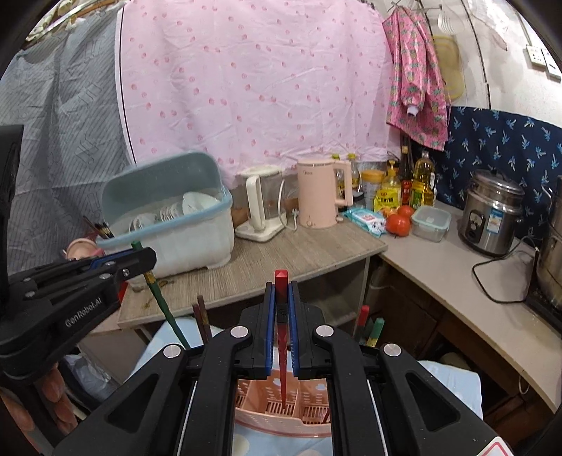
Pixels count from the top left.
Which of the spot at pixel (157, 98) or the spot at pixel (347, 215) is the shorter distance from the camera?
spot at pixel (157, 98)
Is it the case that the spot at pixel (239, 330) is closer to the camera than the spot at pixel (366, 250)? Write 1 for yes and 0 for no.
1
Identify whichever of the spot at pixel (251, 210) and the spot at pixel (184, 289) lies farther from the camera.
spot at pixel (251, 210)
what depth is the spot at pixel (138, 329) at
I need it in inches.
19.9
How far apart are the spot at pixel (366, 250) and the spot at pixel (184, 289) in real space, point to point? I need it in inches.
20.5
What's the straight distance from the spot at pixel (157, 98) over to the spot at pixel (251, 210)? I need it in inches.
20.5
